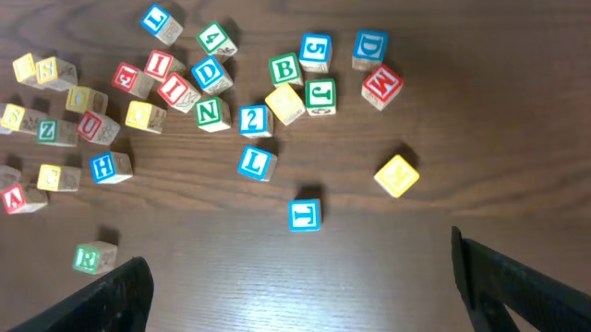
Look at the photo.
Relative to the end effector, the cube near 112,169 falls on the left.
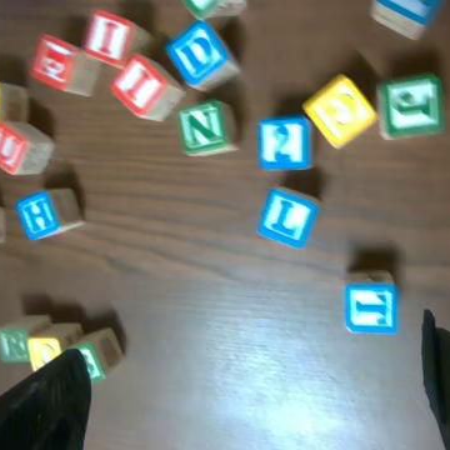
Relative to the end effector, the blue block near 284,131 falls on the right.
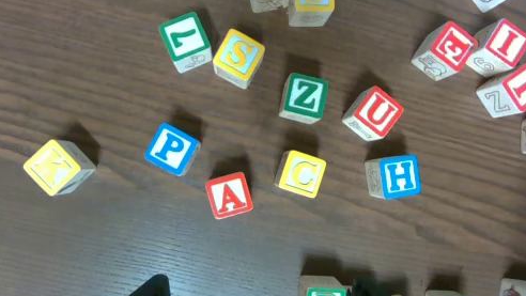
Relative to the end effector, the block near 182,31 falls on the left.
